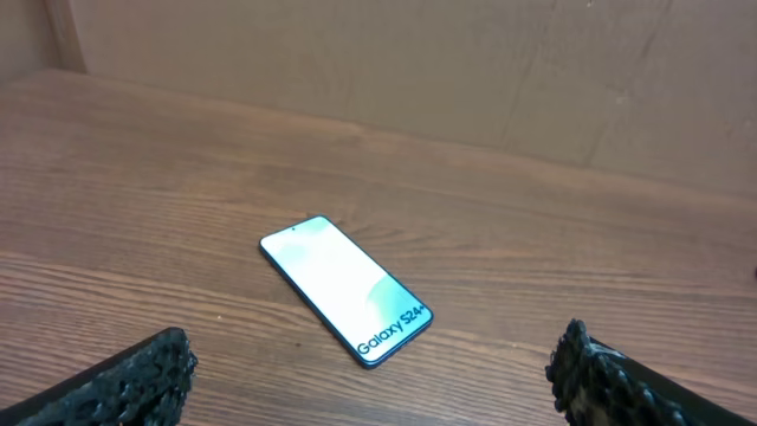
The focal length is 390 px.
sideways alignment to the phone (cm; positive means right): -0.8
